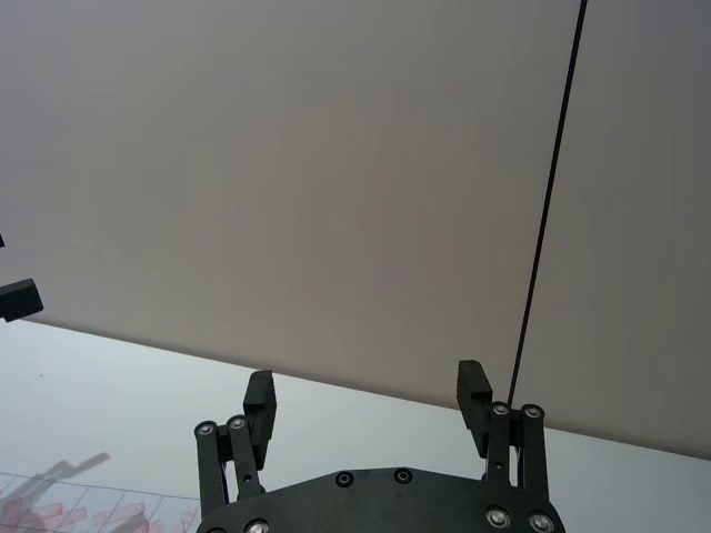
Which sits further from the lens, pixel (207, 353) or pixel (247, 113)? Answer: The more distant is pixel (207, 353).
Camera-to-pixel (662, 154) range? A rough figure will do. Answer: Pixel (662, 154) sits about 30cm away.
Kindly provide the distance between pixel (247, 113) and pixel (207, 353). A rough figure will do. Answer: Roughly 30cm in a straight line.
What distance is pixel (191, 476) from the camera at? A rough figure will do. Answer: Pixel (191, 476) sits about 37cm away.
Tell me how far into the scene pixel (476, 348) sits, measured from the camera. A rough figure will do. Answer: Somewhere near 41cm.
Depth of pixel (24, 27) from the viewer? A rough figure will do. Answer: Its depth is about 44cm.
